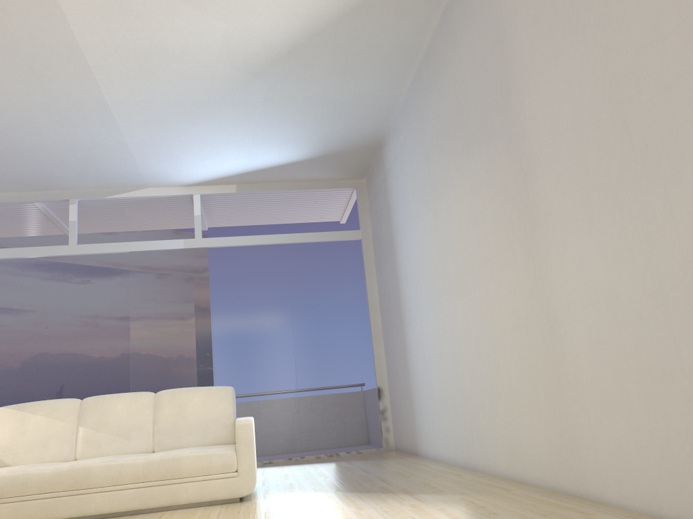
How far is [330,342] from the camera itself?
7.76 meters

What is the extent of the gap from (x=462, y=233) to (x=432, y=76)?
4.82ft

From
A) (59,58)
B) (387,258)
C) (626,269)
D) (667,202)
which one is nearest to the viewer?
(667,202)

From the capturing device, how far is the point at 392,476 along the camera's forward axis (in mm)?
4856

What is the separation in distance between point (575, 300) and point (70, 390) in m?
11.4

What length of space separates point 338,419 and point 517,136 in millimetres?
4883

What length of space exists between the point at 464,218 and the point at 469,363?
1123 mm

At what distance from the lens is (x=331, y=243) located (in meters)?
8.09

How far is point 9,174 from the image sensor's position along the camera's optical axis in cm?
707

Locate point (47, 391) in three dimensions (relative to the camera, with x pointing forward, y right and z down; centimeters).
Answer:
(1167, -576, 255)

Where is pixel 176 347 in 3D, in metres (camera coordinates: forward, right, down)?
(7.48, -2.10, 1.09)

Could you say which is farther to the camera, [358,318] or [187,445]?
[358,318]

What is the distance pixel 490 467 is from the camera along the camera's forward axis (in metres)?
4.40

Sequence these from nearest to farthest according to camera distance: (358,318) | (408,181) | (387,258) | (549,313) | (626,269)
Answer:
(626,269) < (549,313) < (408,181) < (387,258) < (358,318)

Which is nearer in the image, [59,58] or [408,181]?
[59,58]

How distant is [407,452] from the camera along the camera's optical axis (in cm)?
684

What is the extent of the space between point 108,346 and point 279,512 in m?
10.3

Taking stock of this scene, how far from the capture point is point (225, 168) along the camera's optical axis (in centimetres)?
752

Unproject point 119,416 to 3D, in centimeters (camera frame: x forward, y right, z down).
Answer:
(480, -180, 124)

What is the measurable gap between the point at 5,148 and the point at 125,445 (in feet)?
12.1

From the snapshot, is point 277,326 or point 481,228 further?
point 277,326

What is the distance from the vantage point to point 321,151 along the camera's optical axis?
7.28 meters

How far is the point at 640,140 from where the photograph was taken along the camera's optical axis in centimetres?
253
